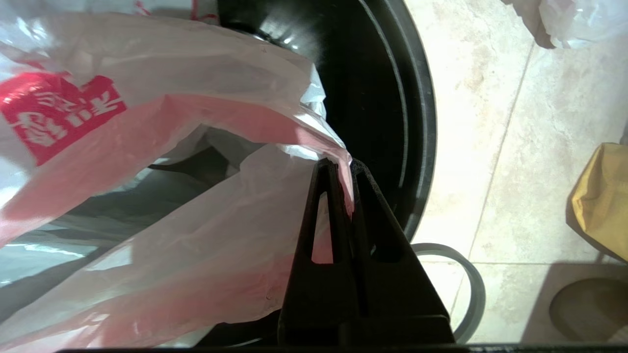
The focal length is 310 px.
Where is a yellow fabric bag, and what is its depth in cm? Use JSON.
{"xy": [600, 191], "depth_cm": 49.7}
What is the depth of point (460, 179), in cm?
48.3
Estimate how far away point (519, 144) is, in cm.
48.2
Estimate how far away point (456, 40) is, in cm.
41.2
